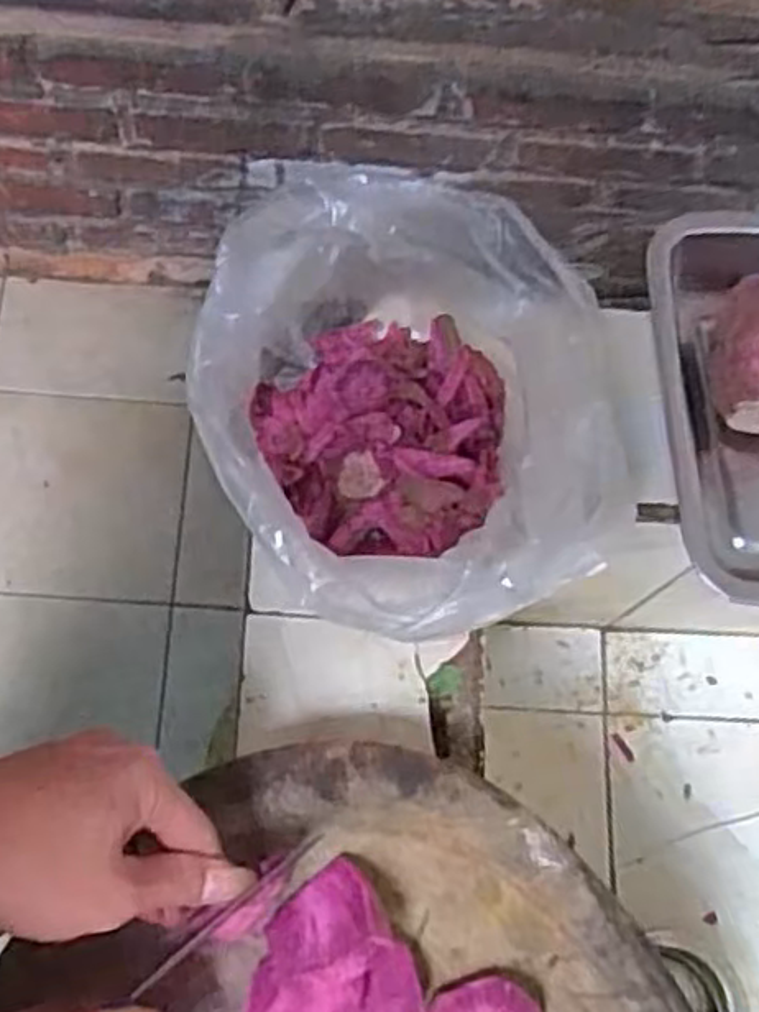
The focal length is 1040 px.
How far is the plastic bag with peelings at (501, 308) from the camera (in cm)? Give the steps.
Endpoints: (401, 171), (401, 641)
Actual size ≈ 25.2 cm
Size in the image = 641 - 171 = 470 px
Distance from the camera = focal length × actual size / size in the image = 1040 × 25.2 / 470 = 55.8 cm
